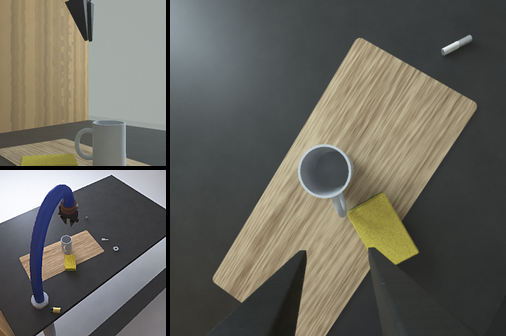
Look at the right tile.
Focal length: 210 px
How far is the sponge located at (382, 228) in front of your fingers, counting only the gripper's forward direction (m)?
Roughly 0.203 m
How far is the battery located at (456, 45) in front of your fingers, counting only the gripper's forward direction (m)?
Roughly 0.266 m
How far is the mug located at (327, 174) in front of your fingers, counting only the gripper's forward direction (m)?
Roughly 0.255 m
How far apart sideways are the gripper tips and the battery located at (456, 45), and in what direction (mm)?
Right: 183 mm
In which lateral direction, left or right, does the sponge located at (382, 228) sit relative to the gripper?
Right
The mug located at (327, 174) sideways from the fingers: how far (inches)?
Left: 0.7 in
